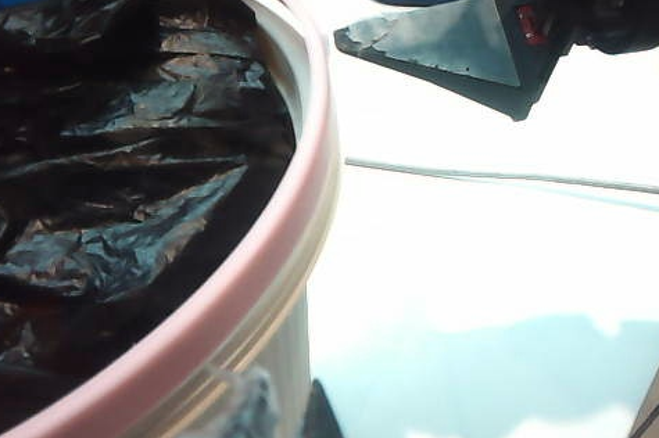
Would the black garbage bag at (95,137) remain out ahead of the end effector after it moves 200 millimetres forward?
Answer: Nope.
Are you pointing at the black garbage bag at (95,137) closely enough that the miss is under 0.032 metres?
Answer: Nope.
